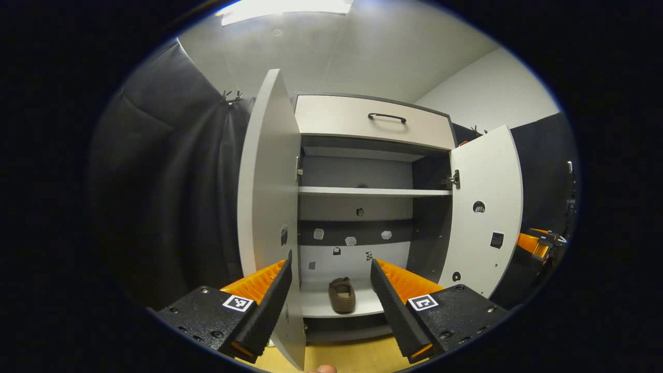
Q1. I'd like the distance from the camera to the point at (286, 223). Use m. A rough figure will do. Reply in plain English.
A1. Along the camera's viewing axis, the point at (286, 223) is 0.26 m out.

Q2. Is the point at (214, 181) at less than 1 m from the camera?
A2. yep

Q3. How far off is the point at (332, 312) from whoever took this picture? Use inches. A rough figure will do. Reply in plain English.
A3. In this image, the depth of the point at (332, 312) is roughly 16 in.

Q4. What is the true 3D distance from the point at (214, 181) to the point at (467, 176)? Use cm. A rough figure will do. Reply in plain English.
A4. In the real scene, the point at (214, 181) and the point at (467, 176) are separated by 98 cm, point to point.

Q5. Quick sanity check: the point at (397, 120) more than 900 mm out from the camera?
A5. nope

